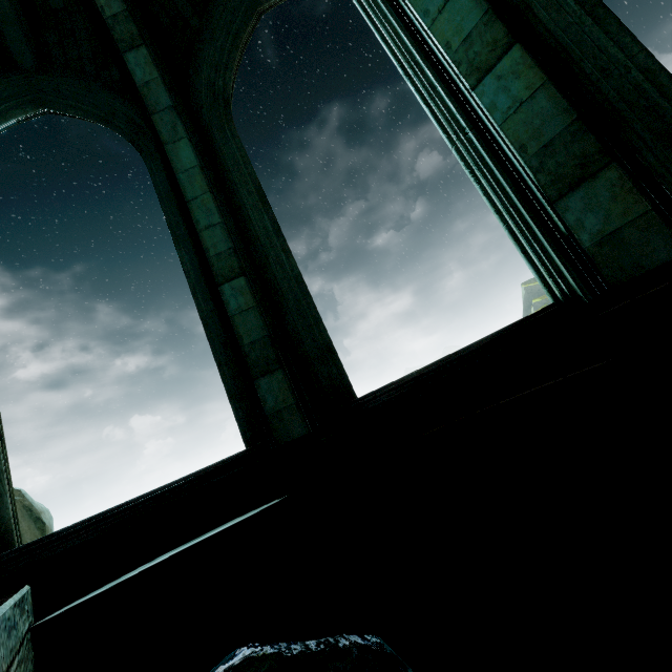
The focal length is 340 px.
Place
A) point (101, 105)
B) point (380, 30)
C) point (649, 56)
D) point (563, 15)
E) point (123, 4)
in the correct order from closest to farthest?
point (649, 56), point (563, 15), point (380, 30), point (123, 4), point (101, 105)

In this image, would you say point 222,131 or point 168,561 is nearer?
point 168,561

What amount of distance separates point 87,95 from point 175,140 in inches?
68.6

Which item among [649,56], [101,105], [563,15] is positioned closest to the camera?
[649,56]

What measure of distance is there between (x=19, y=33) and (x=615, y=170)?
7.18 m

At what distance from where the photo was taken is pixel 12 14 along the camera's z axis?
14.6 ft

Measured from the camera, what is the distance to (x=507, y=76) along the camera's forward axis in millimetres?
2596

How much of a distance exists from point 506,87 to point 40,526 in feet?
35.9

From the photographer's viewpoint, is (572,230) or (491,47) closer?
(572,230)

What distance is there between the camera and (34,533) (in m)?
7.12

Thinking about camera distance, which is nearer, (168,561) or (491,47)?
(168,561)

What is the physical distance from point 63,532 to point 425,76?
220 inches

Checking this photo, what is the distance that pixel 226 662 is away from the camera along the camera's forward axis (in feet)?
8.77

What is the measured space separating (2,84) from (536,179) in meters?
6.63

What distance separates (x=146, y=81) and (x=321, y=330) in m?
4.06

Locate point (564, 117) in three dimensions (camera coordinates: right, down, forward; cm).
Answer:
(162, -155, 238)

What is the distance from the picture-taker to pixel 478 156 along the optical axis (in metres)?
3.21

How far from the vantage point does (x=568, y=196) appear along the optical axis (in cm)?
243

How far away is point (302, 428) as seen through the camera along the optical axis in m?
3.44

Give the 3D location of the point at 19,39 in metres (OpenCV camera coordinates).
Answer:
(-4.27, -4.00, 4.54)

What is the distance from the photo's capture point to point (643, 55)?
2.24 metres

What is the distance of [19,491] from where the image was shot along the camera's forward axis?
7430 millimetres

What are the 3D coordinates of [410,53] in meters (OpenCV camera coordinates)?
(0.78, -2.99, 3.55)
